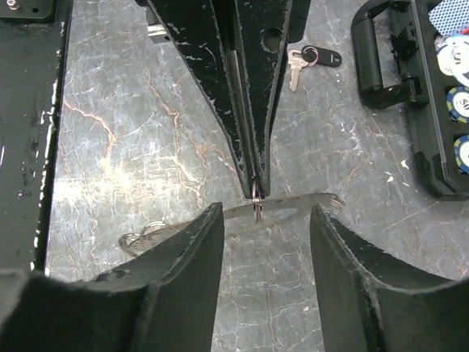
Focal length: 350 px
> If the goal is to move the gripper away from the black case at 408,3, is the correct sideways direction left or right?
Left
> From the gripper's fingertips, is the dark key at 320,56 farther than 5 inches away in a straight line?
Yes
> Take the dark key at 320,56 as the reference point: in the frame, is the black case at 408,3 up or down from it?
Up
